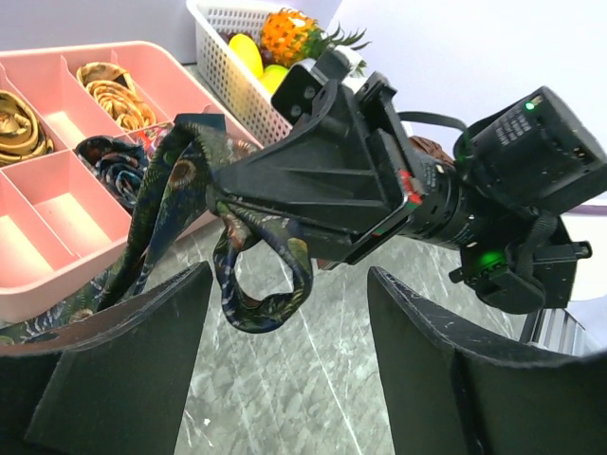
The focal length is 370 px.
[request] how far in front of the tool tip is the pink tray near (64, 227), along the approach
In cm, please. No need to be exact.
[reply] 15 cm
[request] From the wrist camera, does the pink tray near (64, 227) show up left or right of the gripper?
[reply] left
